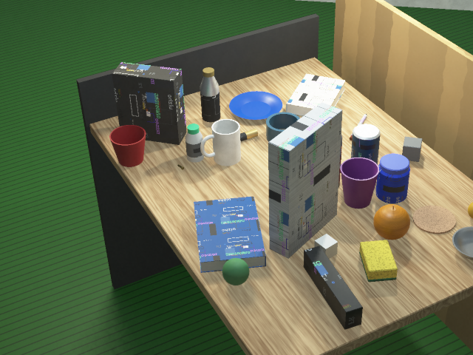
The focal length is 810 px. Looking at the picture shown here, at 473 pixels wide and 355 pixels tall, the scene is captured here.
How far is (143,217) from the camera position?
250.3 cm

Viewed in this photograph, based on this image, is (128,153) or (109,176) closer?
(128,153)

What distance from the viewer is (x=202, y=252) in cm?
175.6

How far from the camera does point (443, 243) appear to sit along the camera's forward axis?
1799 mm

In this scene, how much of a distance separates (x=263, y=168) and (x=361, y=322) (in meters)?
0.56

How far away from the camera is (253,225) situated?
182.3cm

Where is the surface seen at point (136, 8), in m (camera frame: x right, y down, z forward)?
(-0.525, -0.885, 4.258)

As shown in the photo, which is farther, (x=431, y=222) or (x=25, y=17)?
(x=25, y=17)

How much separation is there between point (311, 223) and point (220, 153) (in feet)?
1.16

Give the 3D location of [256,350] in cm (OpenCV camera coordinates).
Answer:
(3.8, 33.6, 157.3)

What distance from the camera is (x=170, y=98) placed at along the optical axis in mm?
2054

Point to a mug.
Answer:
(224, 143)

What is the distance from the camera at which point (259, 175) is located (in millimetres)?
2020

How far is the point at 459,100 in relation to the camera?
2057 millimetres

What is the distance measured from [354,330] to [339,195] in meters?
0.43

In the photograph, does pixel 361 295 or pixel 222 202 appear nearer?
pixel 361 295

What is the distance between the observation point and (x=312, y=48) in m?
2.47

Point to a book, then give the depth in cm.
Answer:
(228,233), 180.3 cm

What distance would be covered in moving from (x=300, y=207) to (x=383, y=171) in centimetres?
26.2
